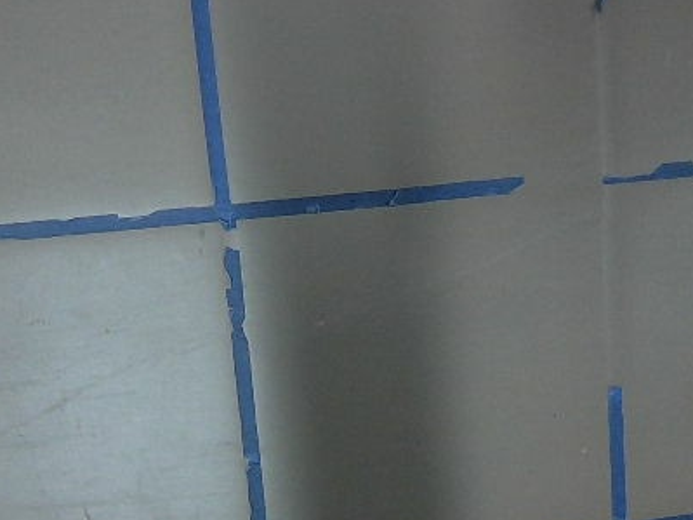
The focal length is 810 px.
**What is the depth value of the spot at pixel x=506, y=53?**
49.6 cm.

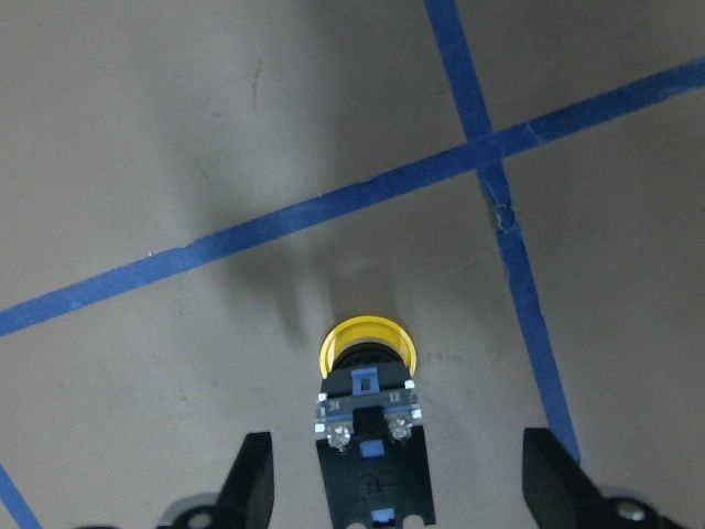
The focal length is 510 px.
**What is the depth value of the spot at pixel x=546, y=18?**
17.8 cm.

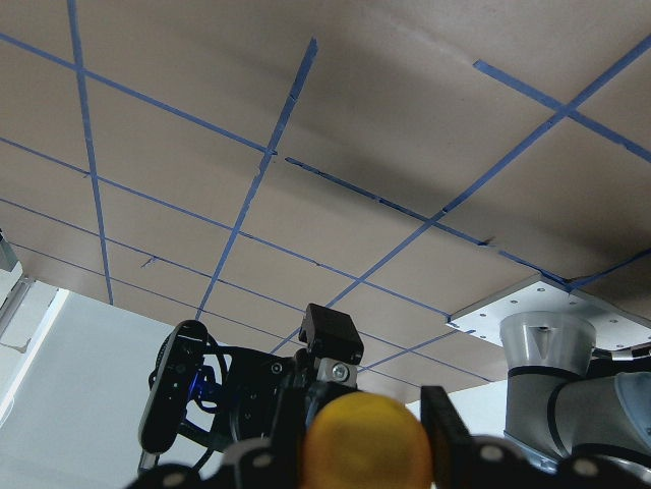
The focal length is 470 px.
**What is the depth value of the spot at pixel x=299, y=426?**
13.2 cm.

